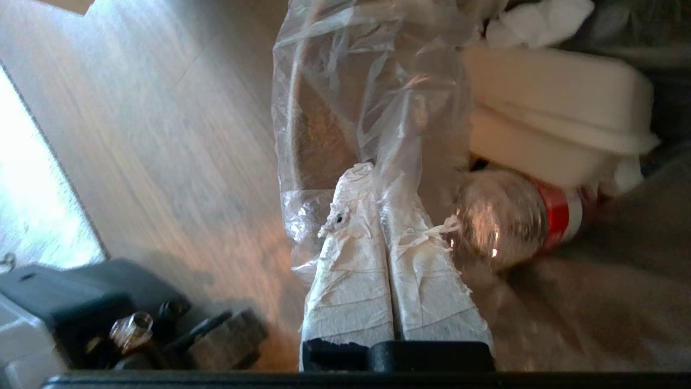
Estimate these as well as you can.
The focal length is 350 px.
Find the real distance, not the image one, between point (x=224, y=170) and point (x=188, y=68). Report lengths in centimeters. 17.2
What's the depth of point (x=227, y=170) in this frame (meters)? 0.535
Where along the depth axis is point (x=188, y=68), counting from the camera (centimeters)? 54.2
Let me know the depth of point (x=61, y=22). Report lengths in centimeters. 64.1
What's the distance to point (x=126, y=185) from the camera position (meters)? 0.621
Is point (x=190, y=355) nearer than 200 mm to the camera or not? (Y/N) N
